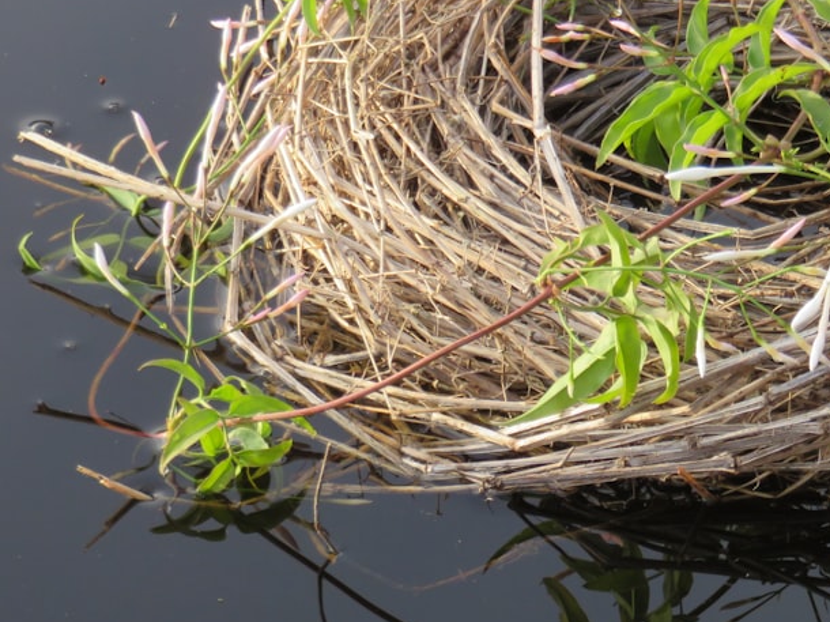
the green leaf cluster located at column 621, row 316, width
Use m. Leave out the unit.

0.031

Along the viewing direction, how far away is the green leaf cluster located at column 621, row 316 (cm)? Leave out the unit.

44.5

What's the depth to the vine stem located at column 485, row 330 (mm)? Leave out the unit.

463

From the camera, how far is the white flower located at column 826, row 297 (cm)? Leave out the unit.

43.6

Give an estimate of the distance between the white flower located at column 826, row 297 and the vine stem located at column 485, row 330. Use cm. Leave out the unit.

6.9

